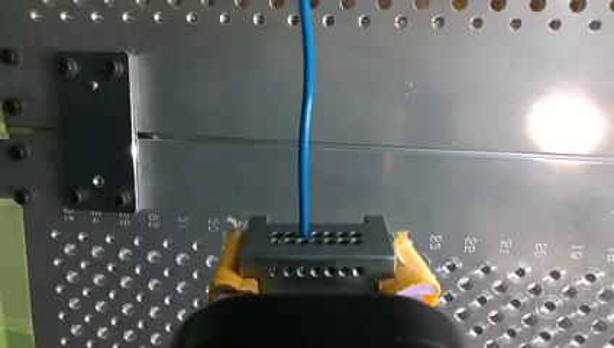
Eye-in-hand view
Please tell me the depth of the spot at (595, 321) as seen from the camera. 26.1 cm
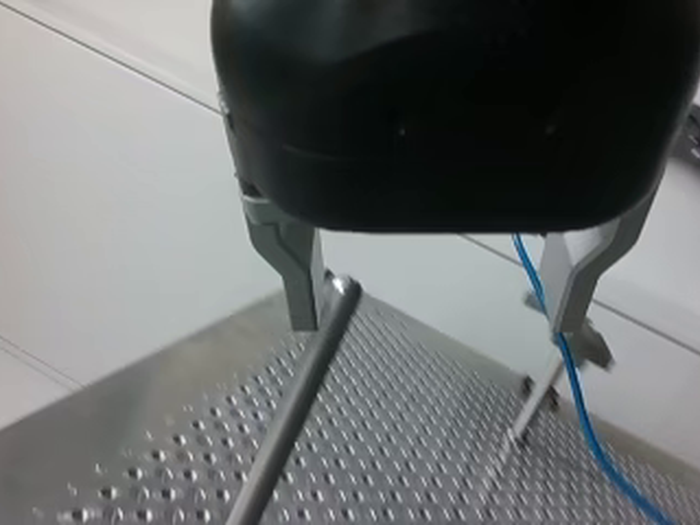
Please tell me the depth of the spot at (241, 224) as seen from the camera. 127.0 cm
